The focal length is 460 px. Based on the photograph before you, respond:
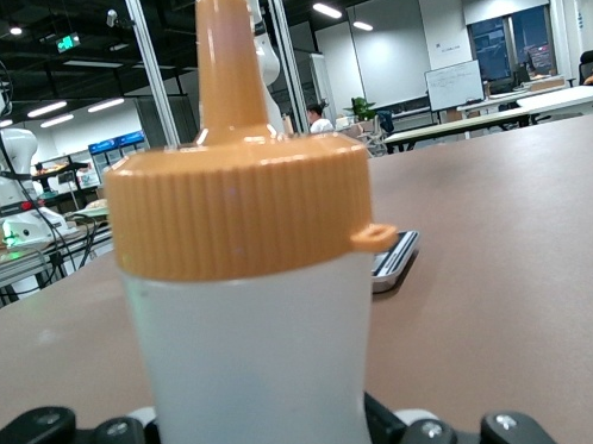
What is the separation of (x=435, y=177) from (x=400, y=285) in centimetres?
56.3

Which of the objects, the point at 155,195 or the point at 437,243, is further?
the point at 437,243

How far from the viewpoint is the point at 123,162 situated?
9.4 centimetres

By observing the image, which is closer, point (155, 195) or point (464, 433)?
point (155, 195)

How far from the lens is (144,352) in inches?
4.06

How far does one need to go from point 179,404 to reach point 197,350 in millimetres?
15

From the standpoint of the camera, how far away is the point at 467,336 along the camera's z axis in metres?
0.31

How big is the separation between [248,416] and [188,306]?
0.03m

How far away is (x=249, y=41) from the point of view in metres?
0.10

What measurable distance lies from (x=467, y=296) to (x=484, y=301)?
0.02 meters

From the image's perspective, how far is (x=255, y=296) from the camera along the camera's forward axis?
9.0cm

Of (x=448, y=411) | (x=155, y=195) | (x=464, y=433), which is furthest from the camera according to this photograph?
(x=448, y=411)

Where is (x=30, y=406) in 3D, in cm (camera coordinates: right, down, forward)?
(-21.1, 14.7, 37.9)

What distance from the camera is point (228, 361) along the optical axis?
0.306ft

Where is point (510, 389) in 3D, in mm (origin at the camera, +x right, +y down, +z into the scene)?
(118, 93, 248)

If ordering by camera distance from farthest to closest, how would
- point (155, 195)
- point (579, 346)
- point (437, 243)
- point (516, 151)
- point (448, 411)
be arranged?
point (516, 151), point (437, 243), point (579, 346), point (448, 411), point (155, 195)

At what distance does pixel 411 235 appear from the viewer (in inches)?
20.36

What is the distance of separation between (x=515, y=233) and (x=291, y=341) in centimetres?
47.1

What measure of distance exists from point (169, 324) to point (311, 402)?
0.112 feet

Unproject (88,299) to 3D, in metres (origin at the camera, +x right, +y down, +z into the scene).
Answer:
(-0.293, 0.109, 0.669)

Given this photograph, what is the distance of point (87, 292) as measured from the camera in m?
0.71

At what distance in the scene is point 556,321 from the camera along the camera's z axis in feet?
0.99

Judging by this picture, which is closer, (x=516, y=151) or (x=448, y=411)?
(x=448, y=411)
